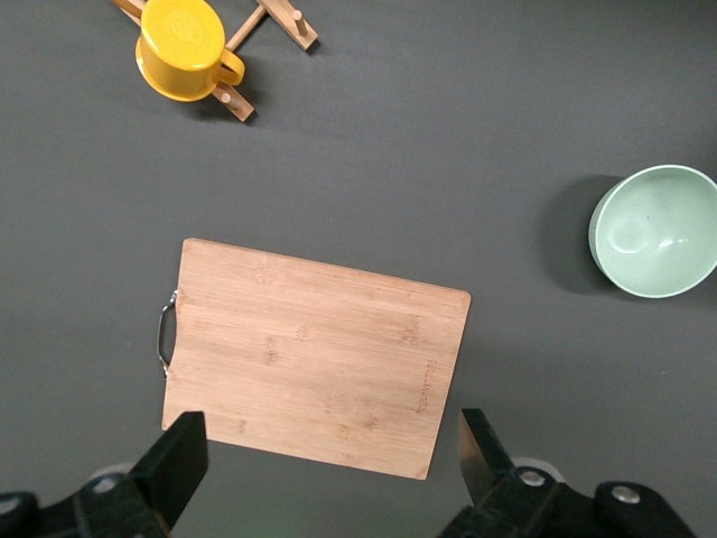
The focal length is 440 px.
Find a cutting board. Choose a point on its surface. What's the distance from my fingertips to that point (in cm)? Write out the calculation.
Where the fingertips would meet: at (334, 438), depth ≈ 16.4 cm
Cutting board: at (317, 361), depth ≈ 51.4 cm
Ahead = object depth − fingertip depth = 51.4 − 16.4 = 35.0 cm
Right of the fingertips ≈ -4.2 cm
Down from the fingertips ≈ 4.1 cm
Straight-line distance = √(ahead² + right² + down²) = √(35.0² + (-4.2)² + 4.1²) = 35.5 cm
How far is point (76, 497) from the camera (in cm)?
10.2
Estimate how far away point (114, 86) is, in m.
0.48
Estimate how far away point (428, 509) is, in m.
0.55
